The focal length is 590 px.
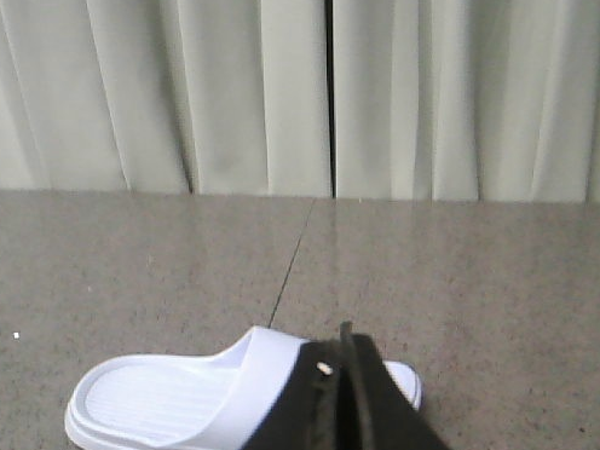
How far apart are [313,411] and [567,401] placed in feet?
1.327

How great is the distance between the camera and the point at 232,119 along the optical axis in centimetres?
78.3

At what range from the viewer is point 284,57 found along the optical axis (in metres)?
0.729

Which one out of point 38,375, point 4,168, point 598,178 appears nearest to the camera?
point 38,375

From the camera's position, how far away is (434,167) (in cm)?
75.7

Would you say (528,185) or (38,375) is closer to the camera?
(38,375)

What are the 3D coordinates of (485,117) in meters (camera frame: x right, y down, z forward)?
(0.228, -0.131, 0.722)

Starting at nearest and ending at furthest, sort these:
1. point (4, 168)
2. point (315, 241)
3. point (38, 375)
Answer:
point (38, 375) < point (315, 241) < point (4, 168)

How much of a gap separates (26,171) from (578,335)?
737 millimetres

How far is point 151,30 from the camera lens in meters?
0.746

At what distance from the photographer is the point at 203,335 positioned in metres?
0.520

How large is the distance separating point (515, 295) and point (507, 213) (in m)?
0.194

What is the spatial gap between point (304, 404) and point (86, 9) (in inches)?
30.11

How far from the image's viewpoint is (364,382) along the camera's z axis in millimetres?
93

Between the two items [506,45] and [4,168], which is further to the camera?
[4,168]

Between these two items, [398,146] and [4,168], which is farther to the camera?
[4,168]

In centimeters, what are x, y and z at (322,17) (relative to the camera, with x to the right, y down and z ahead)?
(2.7, -24.5, 70.3)

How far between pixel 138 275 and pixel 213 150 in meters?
0.237

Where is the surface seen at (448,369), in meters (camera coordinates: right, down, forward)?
(0.116, 0.113, 0.464)

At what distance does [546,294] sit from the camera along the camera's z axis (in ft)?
1.822

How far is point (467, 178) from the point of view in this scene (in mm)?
751

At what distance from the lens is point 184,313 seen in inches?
21.81

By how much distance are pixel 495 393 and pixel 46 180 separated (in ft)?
2.232
